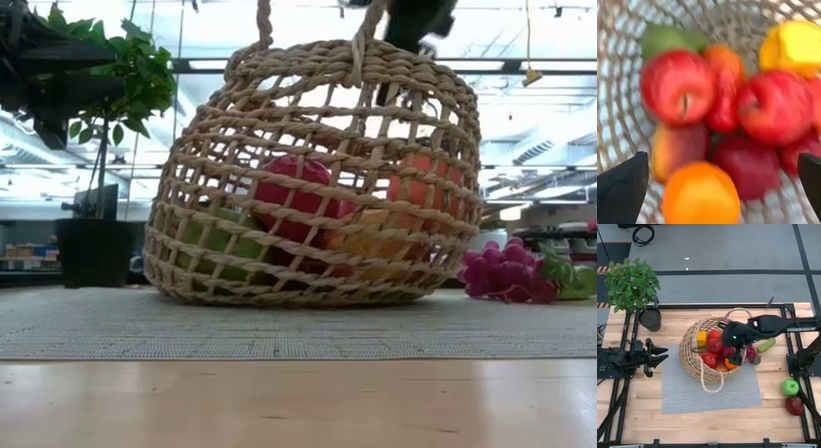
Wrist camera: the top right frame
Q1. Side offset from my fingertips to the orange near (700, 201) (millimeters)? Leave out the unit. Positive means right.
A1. -16

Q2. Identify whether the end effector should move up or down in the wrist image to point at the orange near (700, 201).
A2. down

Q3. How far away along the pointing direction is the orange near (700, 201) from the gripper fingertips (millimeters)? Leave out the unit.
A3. 46

